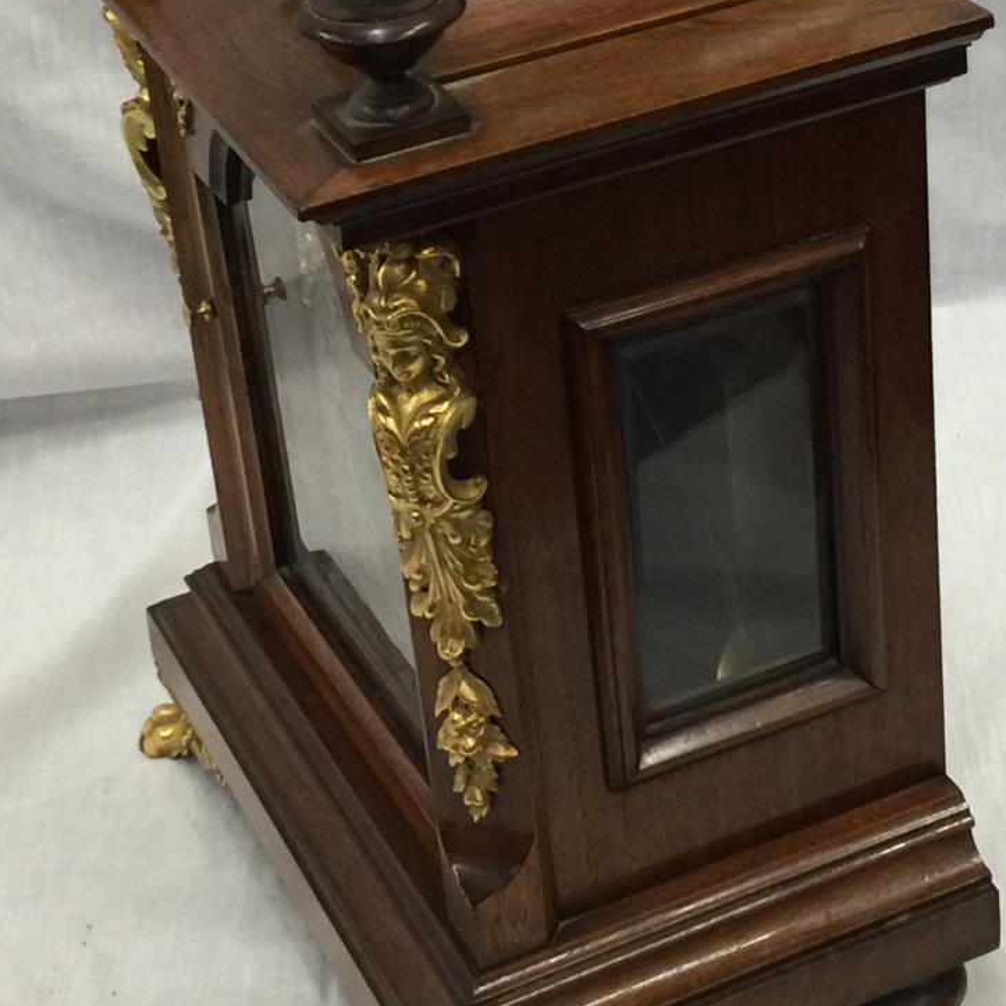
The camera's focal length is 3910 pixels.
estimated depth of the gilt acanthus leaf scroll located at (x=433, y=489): 1148 mm
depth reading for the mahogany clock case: 1133 mm
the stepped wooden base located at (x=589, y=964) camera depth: 1241 mm
